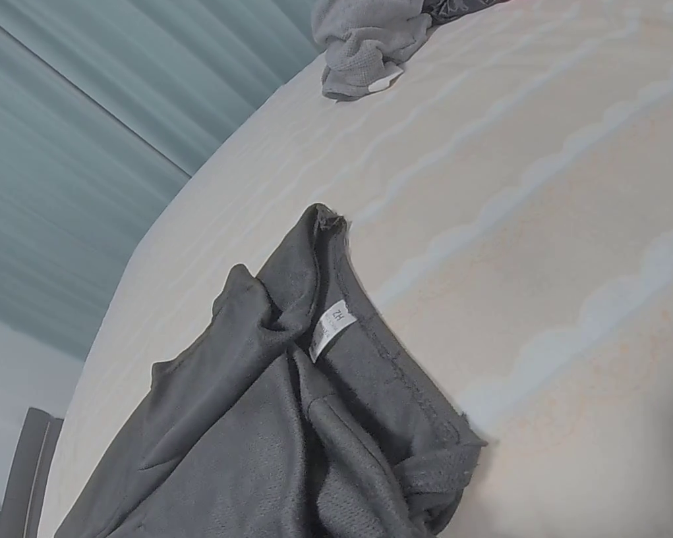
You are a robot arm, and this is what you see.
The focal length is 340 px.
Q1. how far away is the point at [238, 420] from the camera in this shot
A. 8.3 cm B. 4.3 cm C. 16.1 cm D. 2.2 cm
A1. C. 16.1 cm

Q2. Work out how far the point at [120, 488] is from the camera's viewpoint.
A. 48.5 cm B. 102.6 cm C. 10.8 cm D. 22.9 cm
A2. D. 22.9 cm

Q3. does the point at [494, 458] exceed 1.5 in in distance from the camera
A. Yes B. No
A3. A. Yes

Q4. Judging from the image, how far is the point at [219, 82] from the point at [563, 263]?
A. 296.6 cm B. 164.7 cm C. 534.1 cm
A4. B. 164.7 cm

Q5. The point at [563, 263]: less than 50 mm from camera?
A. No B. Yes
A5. A. No

